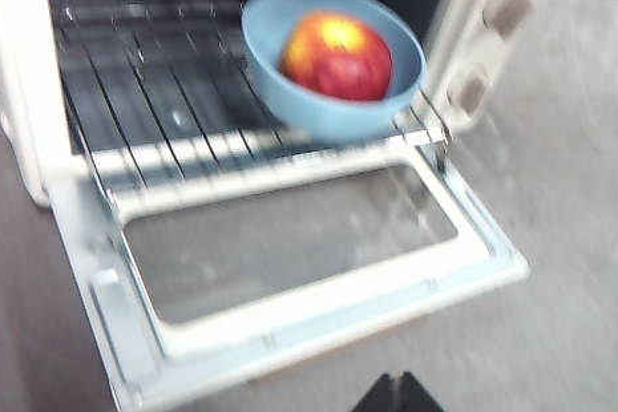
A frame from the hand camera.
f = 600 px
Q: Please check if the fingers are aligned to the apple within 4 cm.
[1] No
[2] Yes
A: 1
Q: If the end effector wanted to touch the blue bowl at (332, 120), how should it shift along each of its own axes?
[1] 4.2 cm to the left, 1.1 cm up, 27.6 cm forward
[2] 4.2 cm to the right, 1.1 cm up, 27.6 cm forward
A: 1
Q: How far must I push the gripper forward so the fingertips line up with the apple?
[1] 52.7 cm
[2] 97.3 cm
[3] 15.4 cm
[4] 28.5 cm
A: 4
